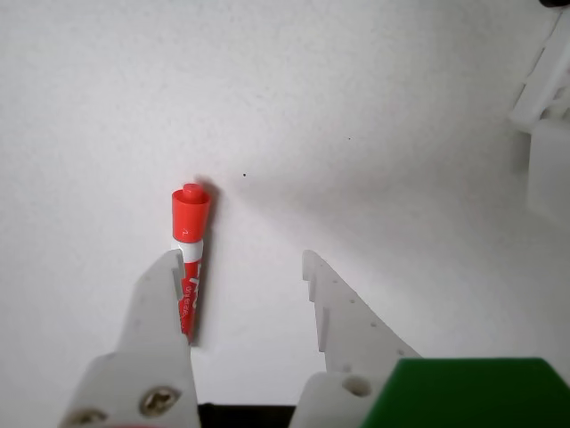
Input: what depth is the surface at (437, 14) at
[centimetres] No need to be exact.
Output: From the viewpoint of this photo, the surface at (437, 14) is 13 cm away.
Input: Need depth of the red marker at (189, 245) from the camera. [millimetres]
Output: The red marker at (189, 245) has a depth from the camera of 163 mm.
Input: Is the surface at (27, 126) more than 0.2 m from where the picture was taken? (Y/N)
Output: N
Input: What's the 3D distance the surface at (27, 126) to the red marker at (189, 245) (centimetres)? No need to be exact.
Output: Going straight from the surface at (27, 126) to the red marker at (189, 245) covers 10 cm.
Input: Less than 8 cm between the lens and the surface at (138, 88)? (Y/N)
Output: N
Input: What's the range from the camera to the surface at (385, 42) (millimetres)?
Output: The distance from the camera to the surface at (385, 42) is 134 mm.
